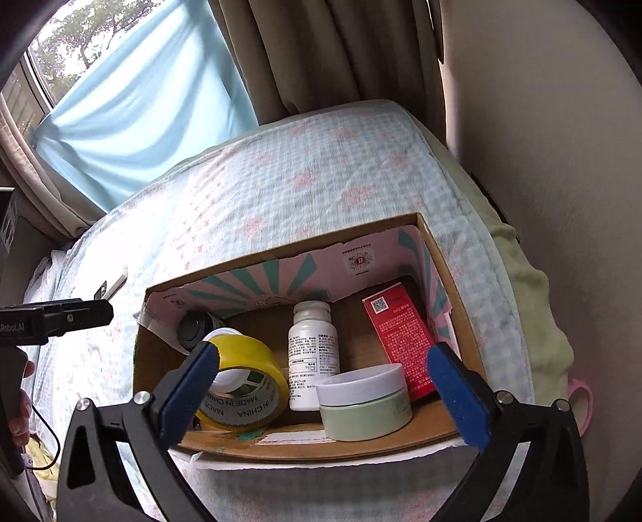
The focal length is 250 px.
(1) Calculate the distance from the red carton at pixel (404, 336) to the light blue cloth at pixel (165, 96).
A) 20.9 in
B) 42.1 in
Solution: B
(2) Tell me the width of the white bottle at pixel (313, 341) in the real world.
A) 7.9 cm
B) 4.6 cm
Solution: B
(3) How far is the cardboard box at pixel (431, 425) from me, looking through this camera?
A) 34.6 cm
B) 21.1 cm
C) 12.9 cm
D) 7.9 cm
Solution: C
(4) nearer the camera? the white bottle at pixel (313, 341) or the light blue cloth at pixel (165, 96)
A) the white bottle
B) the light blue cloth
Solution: A
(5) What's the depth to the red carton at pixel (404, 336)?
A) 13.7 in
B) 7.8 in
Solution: B
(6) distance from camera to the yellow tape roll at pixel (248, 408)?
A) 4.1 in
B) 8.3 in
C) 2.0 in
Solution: B
